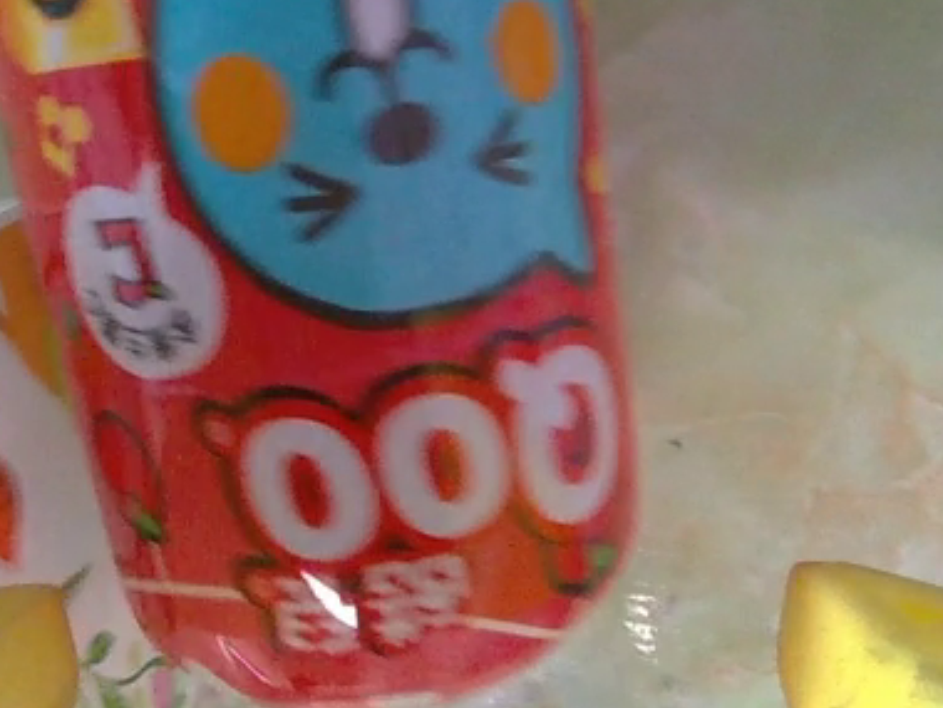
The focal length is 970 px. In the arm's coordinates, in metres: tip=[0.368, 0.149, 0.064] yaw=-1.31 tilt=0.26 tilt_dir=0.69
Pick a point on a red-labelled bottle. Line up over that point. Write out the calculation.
Red-labelled bottle: at (351, 217)
Where the gripper would land: (424, 621)
Error right in the picture ≈ -0.006 m
Error up in the picture ≈ 0.041 m
Picture right, in the arm's axes = (cos(yaw), sin(yaw)) = (cos(-1.31), sin(-1.31)) = (0.258, -0.966)
Picture up, in the arm's axes = (-sin(yaw), cos(yaw)) = (0.966, 0.258)
Move = error right × picture right + error up × picture up = -0.006 × (0.258, -0.966) + 0.041 × (0.966, 0.258) = (0.038, 0.016) m
New position = tip + move = (0.368, 0.149) + (0.038, 0.016) = (0.406, 0.165) m
Length of the move = √(0.038² + 0.016²) = 0.041 m
Lined up before the move (within 0.02 m)? 0.041 ≥ 0.02, so no
